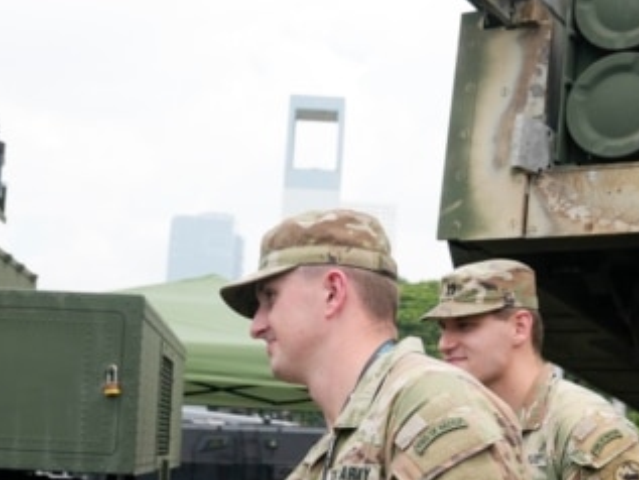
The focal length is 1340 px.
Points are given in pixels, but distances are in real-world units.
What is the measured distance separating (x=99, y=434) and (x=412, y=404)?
3061 mm

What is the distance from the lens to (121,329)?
15.6 ft

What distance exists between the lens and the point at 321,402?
1973mm

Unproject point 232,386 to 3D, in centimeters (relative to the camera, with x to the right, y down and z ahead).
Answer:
(-56, 95, 860)

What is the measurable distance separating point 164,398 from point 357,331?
11.7ft

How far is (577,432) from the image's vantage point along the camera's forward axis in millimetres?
3110

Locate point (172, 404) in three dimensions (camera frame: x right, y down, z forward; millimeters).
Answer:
(-631, 704, 5667)

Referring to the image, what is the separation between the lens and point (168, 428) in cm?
554

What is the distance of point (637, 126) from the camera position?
13.5 ft

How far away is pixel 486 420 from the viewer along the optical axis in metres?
1.75

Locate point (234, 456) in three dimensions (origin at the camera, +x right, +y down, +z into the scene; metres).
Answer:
(-0.49, 1.26, 7.70)

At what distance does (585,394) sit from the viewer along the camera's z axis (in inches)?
131

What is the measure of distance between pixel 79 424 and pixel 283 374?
279 centimetres

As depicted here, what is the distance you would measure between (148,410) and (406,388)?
3279 millimetres

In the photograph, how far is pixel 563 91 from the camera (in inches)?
168

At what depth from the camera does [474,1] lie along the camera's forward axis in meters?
4.28
